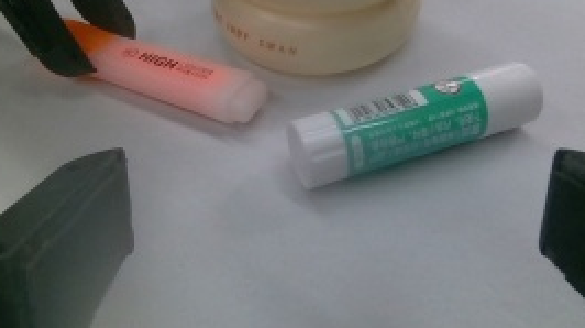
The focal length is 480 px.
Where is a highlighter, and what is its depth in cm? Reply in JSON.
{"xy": [216, 89], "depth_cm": 19.4}
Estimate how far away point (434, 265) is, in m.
0.152
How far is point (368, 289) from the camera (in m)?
0.147
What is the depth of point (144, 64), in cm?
20.9
